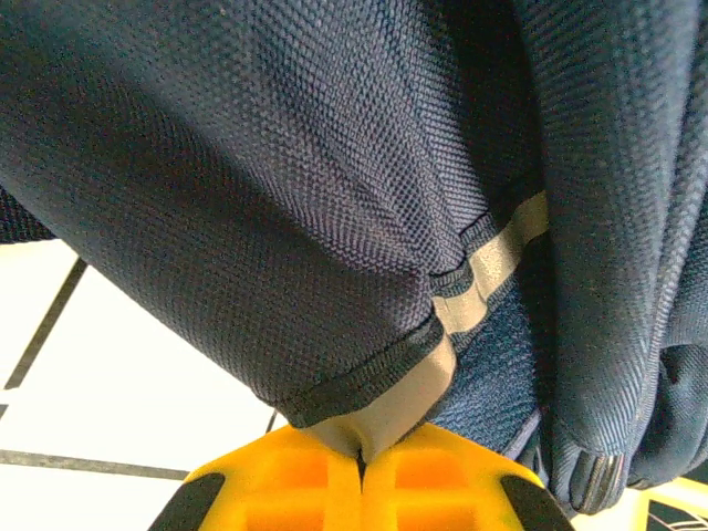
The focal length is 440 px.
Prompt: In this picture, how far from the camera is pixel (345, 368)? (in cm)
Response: roughly 6.2 cm

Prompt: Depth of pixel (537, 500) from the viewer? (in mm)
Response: roughly 58 mm

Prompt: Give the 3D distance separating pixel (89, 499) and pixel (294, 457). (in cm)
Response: roughly 10.5 cm

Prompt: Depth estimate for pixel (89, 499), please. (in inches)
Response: roughly 5.3 in

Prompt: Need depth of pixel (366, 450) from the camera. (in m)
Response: roughly 0.066 m

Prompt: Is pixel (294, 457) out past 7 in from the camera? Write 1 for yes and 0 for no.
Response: 0

